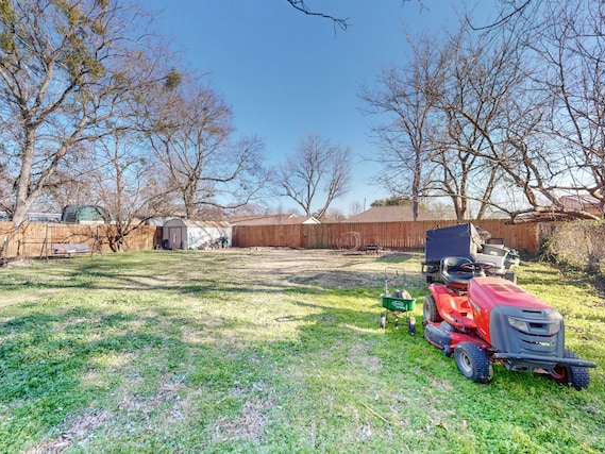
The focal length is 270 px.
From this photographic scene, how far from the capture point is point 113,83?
10.1 m

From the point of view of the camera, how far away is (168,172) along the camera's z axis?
1980 centimetres

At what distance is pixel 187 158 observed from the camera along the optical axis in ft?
70.0

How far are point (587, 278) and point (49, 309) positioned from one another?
34.9 ft

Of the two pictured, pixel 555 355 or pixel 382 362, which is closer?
pixel 555 355

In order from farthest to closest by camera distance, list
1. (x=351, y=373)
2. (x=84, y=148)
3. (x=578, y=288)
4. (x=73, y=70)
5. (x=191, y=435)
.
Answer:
(x=84, y=148)
(x=73, y=70)
(x=578, y=288)
(x=351, y=373)
(x=191, y=435)

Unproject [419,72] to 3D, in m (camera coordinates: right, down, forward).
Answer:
(3.74, -4.93, 8.74)

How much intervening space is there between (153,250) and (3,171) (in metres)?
7.40

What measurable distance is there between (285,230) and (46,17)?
1418 centimetres

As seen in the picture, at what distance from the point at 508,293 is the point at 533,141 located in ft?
16.6

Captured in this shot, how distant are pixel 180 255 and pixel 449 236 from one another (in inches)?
464

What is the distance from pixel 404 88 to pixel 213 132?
1503cm

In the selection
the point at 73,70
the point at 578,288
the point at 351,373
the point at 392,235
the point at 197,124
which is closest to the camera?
the point at 351,373

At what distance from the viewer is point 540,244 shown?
10.1 metres

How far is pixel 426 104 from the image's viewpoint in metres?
7.53

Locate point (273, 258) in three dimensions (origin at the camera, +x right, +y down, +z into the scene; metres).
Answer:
(-1.27, 1.41, 12.07)

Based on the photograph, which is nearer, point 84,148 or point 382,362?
point 382,362

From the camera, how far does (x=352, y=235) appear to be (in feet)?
53.8

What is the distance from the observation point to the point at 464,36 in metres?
7.53

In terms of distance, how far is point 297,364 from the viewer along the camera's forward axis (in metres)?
2.59

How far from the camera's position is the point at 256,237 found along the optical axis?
19861 mm

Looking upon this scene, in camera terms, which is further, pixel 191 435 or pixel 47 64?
pixel 47 64

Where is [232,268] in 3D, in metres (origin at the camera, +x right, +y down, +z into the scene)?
(-2.31, 1.37, 9.00)
